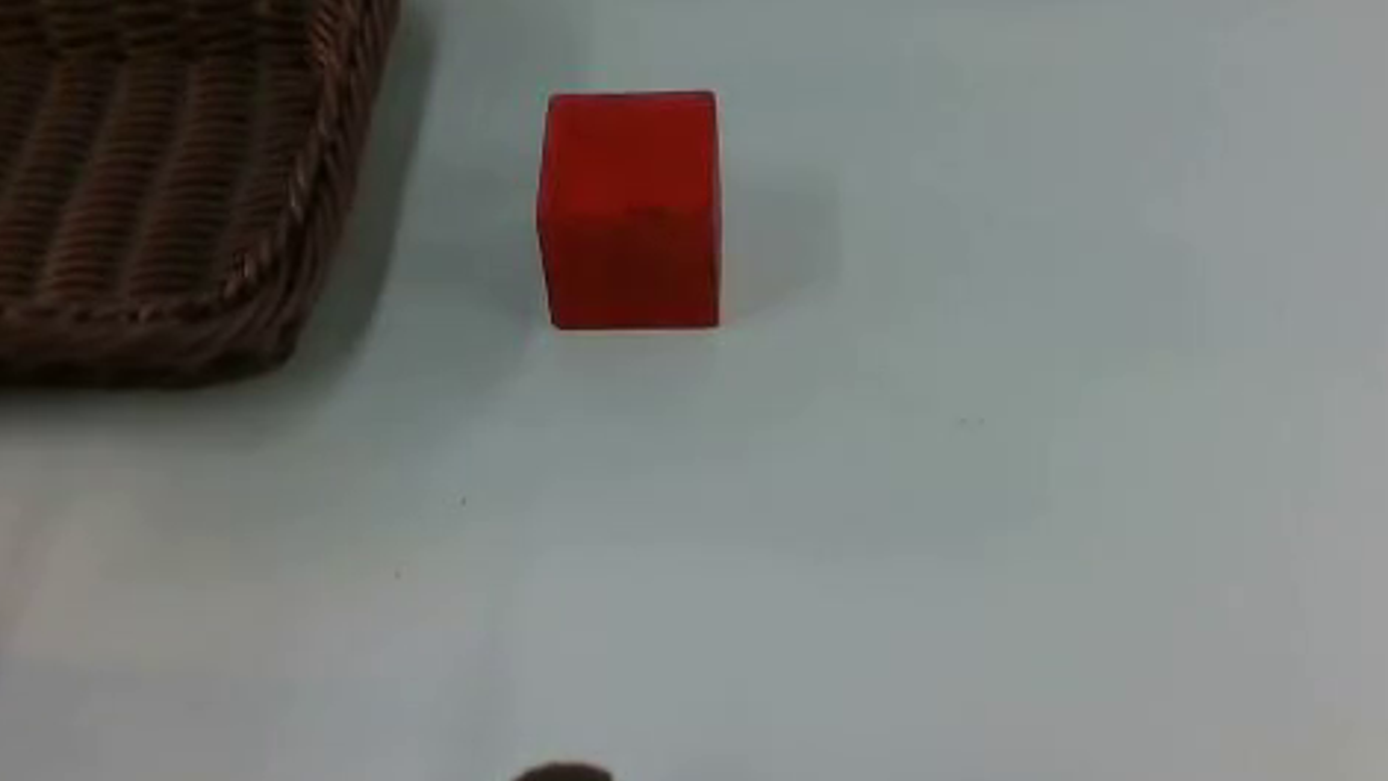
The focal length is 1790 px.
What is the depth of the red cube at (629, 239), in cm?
50.7
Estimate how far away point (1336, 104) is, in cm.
57.0
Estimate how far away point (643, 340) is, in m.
0.517
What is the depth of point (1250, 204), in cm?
54.2
